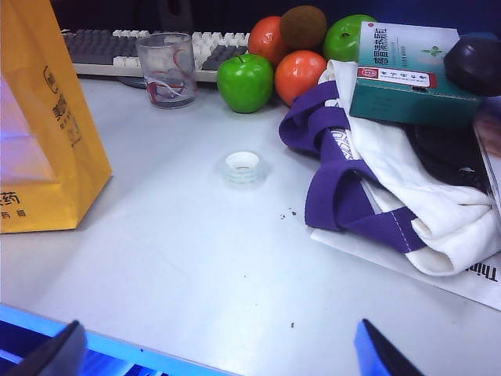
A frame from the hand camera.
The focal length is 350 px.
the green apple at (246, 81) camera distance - 47.1 cm
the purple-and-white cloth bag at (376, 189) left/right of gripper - right
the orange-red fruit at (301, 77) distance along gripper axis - 41.0 cm
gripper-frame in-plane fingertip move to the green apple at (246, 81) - left: 1.1 cm, down: 4.6 cm
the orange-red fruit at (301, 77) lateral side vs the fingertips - right
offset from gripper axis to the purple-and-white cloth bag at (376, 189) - right: 10.2 cm, down: 7.0 cm
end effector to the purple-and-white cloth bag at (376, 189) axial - 18.3 cm
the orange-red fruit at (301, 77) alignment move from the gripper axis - right: 6.1 cm, down: 3.9 cm
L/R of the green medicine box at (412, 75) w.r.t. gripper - right
